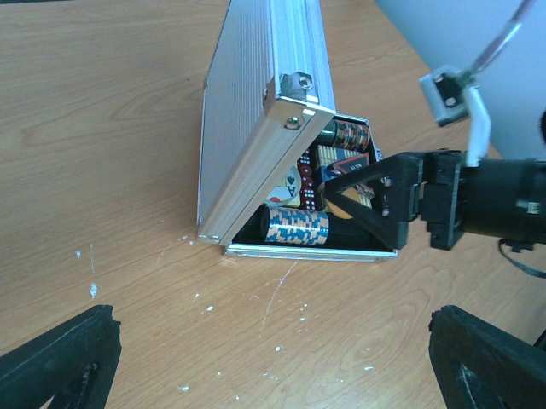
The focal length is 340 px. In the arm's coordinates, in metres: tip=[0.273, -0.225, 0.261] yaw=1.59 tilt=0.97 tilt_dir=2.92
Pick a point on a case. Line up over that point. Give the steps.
Case: at (268, 97)
Going straight down, the gripper lands at: (183, 365)
Offset right in the picture ≈ 0.003 m
Offset up in the picture ≈ 0.107 m
Picture right, in the arm's axes = (cos(yaw), sin(yaw)) = (cos(1.59), sin(1.59)) = (-0.019, 1.000)
Picture up, in the arm's axes = (-sin(yaw), cos(yaw)) = (-1.000, -0.019)
Move = offset right × picture right + offset up × picture up = 0.003 × (-0.019, 1.000) + 0.107 × (-1.000, -0.019) = (-0.107, 0.001) m
Goal = tip + move = (0.273, -0.225) + (-0.107, 0.001) = (0.166, -0.224) m
Length of the move = √((-0.107)² + 0.001²) = 0.107 m
Lined up already (within 0.02 m)? 0.107 ≥ 0.02, so no
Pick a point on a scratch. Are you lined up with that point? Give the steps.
Scratch: at (288, 272)
Going straight down, the gripper lands at: (183, 365)
Offset right in the picture ≈ 0.104 m
Offset up in the picture ≈ 0.097 m
Picture right, in the arm's axes = (cos(yaw), sin(yaw)) = (cos(1.59), sin(1.59)) = (-0.019, 1.000)
Picture up, in the arm's axes = (-sin(yaw), cos(yaw)) = (-1.000, -0.019)
Move = offset right × picture right + offset up × picture up = 0.104 × (-0.019, 1.000) + 0.097 × (-1.000, -0.019) = (-0.099, 0.102) m
Goal = tip + move = (0.273, -0.225) + (-0.099, 0.102) = (0.174, -0.123) m
Length of the move = √((-0.099)² + 0.102²) = 0.142 m
Lined up (within 0.02 m)? 0.142 ≥ 0.02, so no
